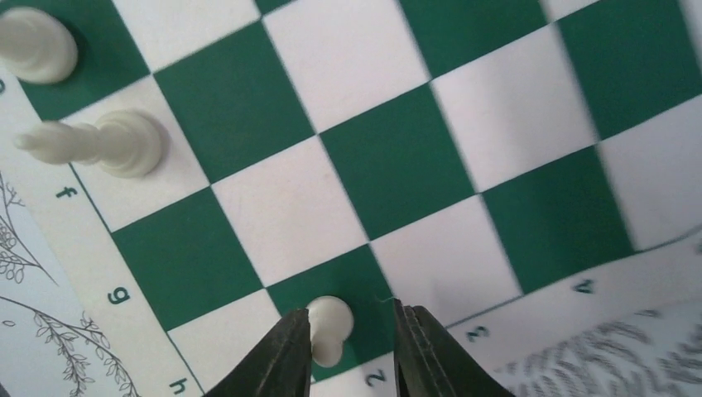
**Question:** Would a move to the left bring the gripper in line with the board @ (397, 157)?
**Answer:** no

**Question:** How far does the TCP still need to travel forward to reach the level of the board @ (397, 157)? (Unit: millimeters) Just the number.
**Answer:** 32

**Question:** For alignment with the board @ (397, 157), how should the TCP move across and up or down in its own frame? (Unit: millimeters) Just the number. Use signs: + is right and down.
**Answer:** (11, -37)

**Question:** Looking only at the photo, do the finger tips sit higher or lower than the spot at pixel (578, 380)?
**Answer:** higher

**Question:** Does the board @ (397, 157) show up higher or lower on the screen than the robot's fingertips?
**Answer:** higher

